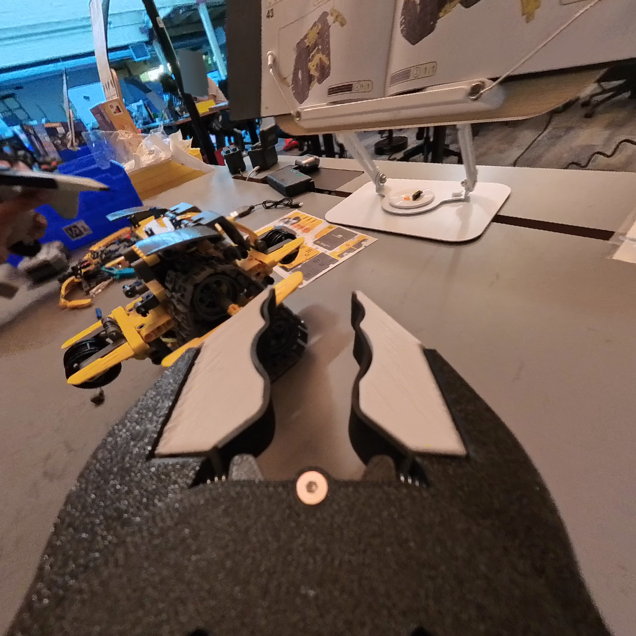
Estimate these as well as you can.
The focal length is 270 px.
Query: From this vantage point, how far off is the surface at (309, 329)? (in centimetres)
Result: roughly 25.8 centimetres
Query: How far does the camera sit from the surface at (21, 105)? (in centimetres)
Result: roughly 418.1 centimetres
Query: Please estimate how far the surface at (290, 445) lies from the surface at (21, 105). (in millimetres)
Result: roughly 7006 millimetres
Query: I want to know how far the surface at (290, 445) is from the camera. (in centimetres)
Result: roughly 18.3 centimetres
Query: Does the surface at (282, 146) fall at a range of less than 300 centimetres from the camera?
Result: nope
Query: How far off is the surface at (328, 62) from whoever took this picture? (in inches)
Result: roughly 10.7 inches
